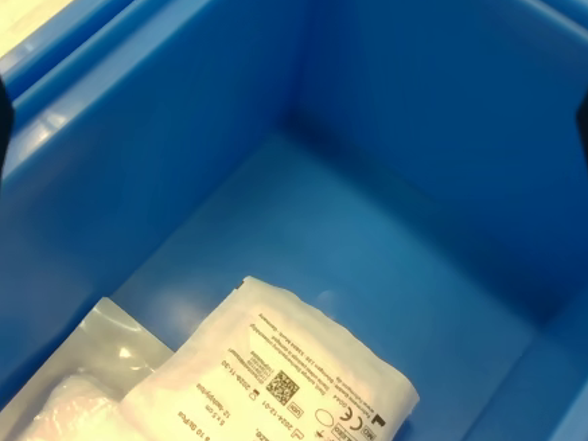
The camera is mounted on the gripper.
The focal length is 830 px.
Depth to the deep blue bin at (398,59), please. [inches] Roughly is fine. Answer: approx. 11 in
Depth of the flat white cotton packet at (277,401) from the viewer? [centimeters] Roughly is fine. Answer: approx. 27 cm
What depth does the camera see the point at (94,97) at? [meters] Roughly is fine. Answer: approx. 0.21 m
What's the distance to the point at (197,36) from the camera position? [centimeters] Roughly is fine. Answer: approx. 23 cm
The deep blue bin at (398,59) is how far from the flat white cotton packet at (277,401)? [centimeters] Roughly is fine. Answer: approx. 12 cm
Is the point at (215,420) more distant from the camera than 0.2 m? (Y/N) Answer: Y
